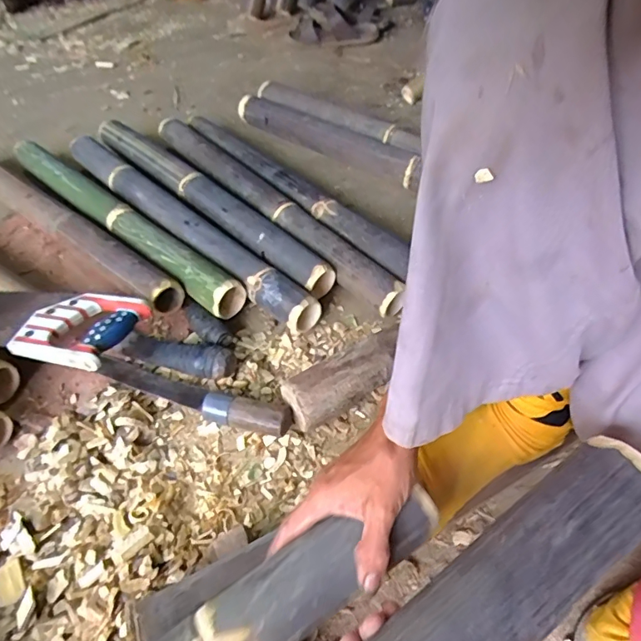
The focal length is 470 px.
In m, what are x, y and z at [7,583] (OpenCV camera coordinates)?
(-0.322, 0.271, 0.489)

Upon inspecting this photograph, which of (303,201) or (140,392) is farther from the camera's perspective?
(303,201)

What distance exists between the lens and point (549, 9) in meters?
0.150

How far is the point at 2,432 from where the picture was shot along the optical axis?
1.906 ft

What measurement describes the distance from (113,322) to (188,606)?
36.3 centimetres

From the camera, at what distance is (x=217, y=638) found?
323mm

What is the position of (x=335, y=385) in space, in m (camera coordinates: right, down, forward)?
(0.018, 0.078, 0.571)

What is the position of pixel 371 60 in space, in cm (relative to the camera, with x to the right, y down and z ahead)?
(12.7, -64.4, 117.6)

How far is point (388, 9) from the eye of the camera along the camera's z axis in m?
1.275

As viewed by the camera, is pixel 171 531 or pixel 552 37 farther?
pixel 171 531

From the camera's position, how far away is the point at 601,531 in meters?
0.285

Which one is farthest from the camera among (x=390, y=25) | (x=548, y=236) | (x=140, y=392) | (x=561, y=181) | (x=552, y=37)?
(x=390, y=25)

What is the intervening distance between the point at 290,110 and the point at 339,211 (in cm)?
32.5

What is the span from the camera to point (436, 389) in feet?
1.010

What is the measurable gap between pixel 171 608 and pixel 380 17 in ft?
4.486

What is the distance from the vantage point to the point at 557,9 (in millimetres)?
149

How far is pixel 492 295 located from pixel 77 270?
2.379ft

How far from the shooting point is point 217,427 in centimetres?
60.2

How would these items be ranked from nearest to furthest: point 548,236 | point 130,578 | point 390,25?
point 548,236, point 130,578, point 390,25

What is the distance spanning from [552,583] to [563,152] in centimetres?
24.0

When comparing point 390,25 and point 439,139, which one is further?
point 390,25

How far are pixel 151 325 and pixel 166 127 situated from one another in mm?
447

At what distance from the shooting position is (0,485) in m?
0.561
